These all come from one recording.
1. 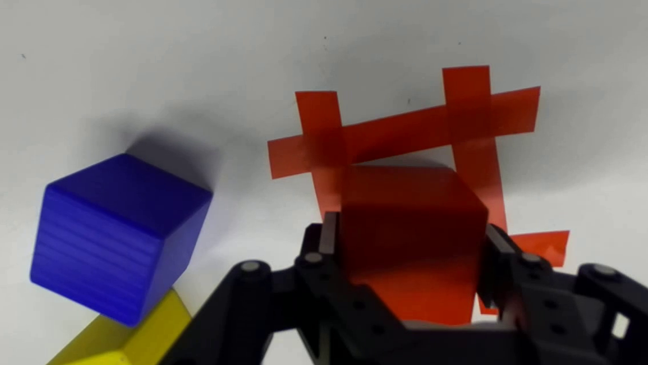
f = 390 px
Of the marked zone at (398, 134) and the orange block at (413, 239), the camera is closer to the orange block.
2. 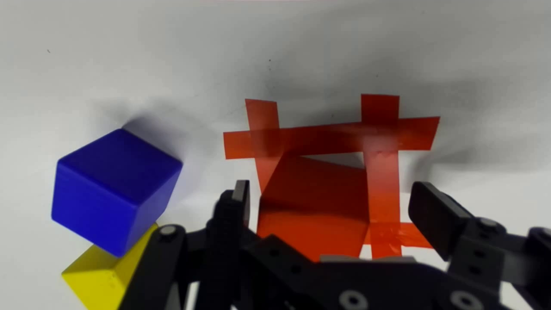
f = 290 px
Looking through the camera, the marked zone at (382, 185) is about 17.1cm away.
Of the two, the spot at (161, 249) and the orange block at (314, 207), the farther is the orange block at (314, 207).
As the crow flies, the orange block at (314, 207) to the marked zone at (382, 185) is 6.1cm.
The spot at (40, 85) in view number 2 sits 20.0cm from the camera.
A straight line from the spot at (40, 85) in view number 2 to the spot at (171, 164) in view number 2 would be 10.6cm long.
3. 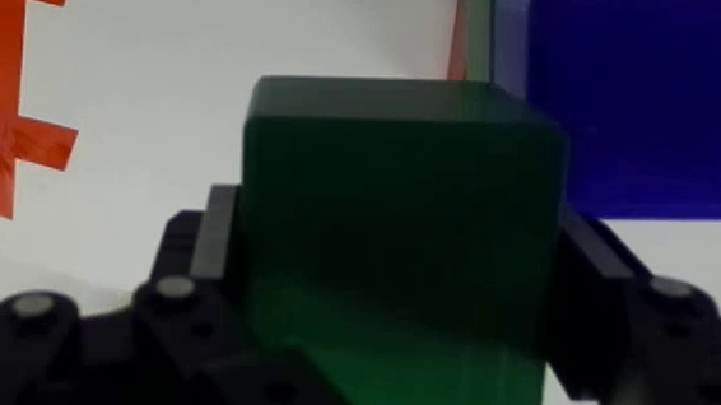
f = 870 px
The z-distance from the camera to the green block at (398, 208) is 14.6cm.
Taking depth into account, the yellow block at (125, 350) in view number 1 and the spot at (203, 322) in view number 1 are 10.6cm apart.
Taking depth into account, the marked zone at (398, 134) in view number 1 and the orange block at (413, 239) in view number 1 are 5.5cm apart.
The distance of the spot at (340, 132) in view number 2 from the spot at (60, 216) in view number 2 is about 17.2cm.
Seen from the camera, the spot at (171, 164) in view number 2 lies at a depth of 19.4cm.
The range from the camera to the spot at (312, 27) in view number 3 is 32.9cm.
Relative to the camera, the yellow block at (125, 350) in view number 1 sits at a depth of 17.5cm.
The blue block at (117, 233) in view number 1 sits 15.2cm from the camera.
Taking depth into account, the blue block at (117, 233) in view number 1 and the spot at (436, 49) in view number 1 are 14.7cm apart.
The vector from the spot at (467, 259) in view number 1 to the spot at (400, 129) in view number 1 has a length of 6.4cm.
